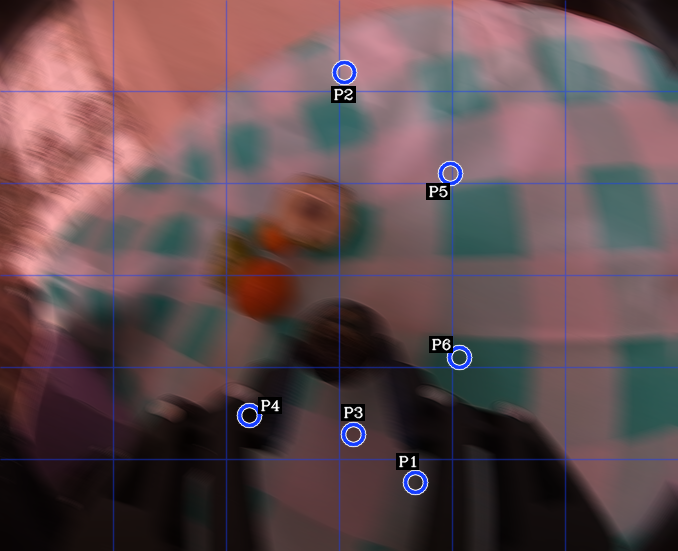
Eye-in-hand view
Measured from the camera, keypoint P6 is 119 mm away.
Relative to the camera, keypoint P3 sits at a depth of 115 mm.
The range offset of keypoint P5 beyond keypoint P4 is 99 mm.
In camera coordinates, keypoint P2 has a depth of 173 mm.
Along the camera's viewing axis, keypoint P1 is 88 mm out.
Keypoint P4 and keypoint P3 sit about 66 mm from each other.
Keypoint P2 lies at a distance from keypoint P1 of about 286 mm.
